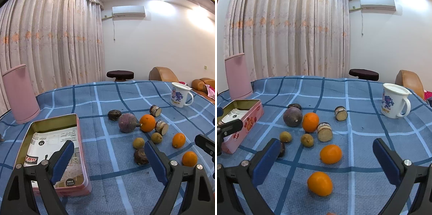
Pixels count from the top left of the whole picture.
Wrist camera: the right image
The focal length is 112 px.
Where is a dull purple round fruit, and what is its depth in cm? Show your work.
Location: (292, 117)
Edge pixels: (286, 124), (300, 109)
Apparent size = √((300 − 286)² + (124 − 109)²) = 21 px
Physical size ≈ 5.1 cm
Depth = focal length × physical size ÷ apparent size = 112 × 5.1 ÷ 21 = 27.2 cm
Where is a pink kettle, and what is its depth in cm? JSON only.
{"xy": [237, 75], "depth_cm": 39.4}
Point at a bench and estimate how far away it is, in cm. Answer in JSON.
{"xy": [364, 73], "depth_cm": 196.2}
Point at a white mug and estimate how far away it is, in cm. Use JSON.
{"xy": [395, 101], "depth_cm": 29.3}
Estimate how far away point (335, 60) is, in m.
2.154
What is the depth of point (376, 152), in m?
0.093
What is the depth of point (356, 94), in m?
0.454
